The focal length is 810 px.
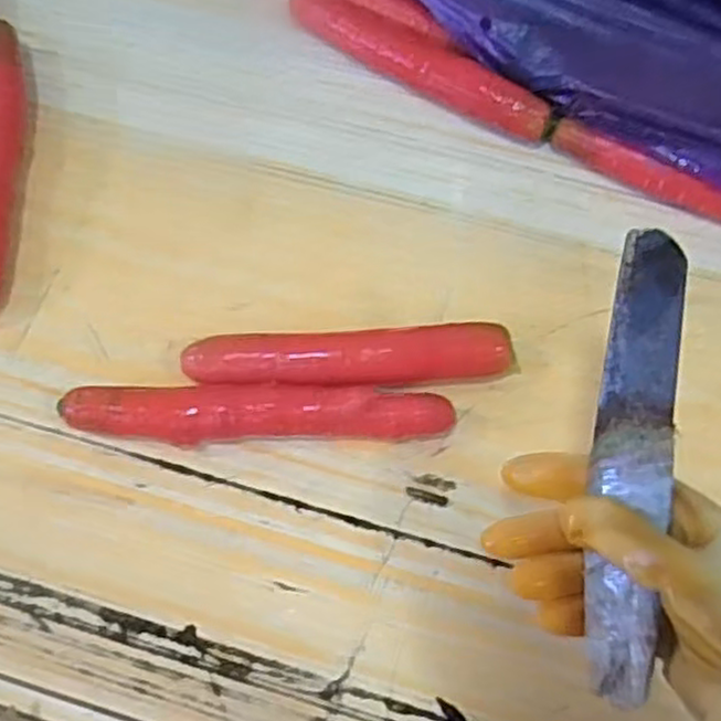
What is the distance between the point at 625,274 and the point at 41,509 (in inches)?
14.57

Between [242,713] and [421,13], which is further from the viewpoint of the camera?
[421,13]

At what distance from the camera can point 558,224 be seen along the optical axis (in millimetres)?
587

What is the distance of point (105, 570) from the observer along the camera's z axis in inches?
19.20

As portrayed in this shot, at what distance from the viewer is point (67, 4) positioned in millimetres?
707

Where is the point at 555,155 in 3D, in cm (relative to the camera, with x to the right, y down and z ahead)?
(14.7, -15.4, 61.0)

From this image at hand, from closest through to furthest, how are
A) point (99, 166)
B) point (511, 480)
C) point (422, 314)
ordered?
point (511, 480), point (422, 314), point (99, 166)

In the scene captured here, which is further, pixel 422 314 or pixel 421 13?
pixel 421 13

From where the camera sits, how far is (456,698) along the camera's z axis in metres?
0.45

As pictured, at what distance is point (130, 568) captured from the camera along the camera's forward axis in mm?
487

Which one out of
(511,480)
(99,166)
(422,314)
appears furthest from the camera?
(99,166)

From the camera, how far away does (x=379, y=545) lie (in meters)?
0.49

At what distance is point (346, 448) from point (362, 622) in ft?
0.36

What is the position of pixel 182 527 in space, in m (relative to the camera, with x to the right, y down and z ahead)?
(-0.110, 0.104, 0.499)

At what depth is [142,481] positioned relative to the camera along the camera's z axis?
513 mm

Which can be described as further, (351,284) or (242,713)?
(351,284)

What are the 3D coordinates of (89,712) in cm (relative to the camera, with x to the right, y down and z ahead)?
(-15.1, 19.7, 44.7)

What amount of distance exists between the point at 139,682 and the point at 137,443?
5.83 inches

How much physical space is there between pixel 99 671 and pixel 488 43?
19.99 inches

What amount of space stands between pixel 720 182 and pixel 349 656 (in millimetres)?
408

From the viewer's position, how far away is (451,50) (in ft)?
2.05

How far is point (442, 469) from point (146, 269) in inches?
10.13

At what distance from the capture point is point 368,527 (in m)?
0.50
